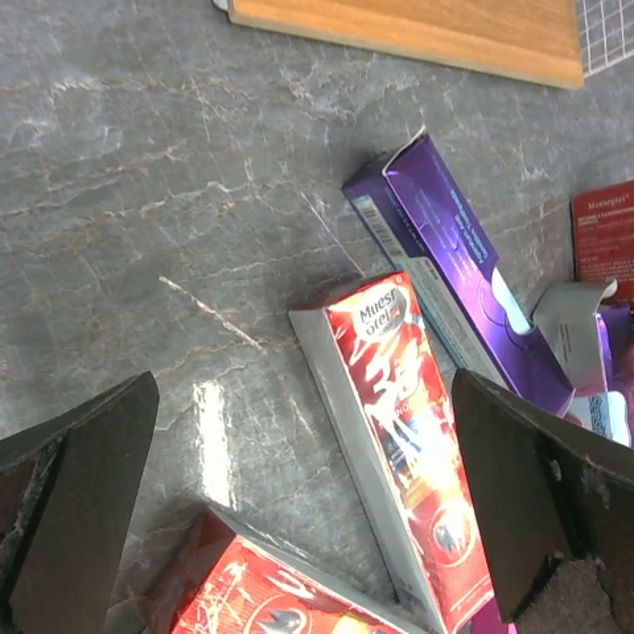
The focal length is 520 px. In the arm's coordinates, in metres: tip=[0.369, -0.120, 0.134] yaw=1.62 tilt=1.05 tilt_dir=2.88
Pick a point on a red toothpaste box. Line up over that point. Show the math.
Red toothpaste box: pixel (231, 581)
Spot straight below the gripper: (189, 377)
Error right in the image ≈ 0.009 m
Error up in the image ≈ -0.088 m
Image right, in the arm's axes = (cos(yaw), sin(yaw)) = (cos(1.62), sin(1.62)) = (-0.049, 0.999)
Image up, in the arm's axes = (-sin(yaw), cos(yaw)) = (-0.999, -0.049)
Move = error right · image right + error up · image up = 0.009 · (-0.049, 0.999) + (-0.088) · (-0.999, -0.049) = (0.087, 0.013) m
Goal = tip + move = (0.369, -0.120) + (0.087, 0.013) = (0.456, -0.107) m
Distance to move = √(0.087² + 0.013²) = 0.088 m
Lined up before the move (within 0.02 m)? 0.088 ≥ 0.02, so no
